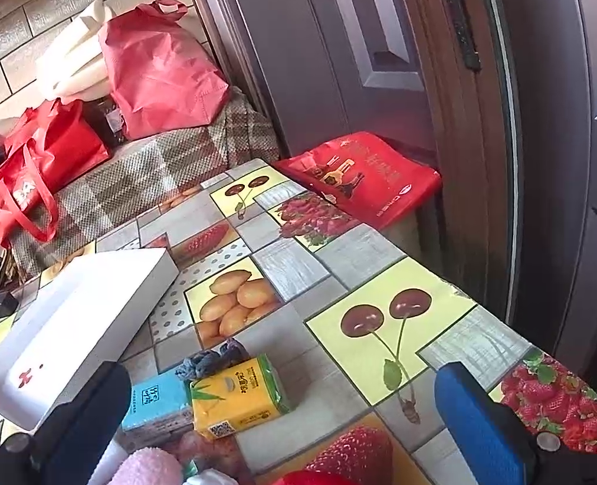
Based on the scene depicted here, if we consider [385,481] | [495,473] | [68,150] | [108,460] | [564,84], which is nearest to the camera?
[495,473]

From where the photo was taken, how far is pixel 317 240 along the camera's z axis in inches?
17.05

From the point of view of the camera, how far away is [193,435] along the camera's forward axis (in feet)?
0.857

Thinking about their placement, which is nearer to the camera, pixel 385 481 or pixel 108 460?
pixel 385 481

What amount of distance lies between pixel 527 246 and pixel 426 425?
0.331m

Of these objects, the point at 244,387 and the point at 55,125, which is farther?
the point at 55,125

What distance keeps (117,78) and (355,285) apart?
2.222ft

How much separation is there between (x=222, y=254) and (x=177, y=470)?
0.310m

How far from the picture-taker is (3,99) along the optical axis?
789mm

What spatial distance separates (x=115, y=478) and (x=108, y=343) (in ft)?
0.592

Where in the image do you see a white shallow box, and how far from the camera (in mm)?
(62,325), 456 mm

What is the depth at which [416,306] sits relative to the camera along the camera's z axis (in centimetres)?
30.3

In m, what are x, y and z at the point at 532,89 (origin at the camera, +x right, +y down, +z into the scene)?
(0.292, -0.192, 0.355)

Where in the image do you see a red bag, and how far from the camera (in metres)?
(363,177), 0.739 metres

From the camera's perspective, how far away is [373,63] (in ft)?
2.193

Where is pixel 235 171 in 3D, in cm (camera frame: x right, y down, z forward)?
(-12.5, -14.1, 71.0)

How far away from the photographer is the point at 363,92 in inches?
29.67

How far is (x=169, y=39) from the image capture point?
2.285 ft

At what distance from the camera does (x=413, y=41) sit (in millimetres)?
528
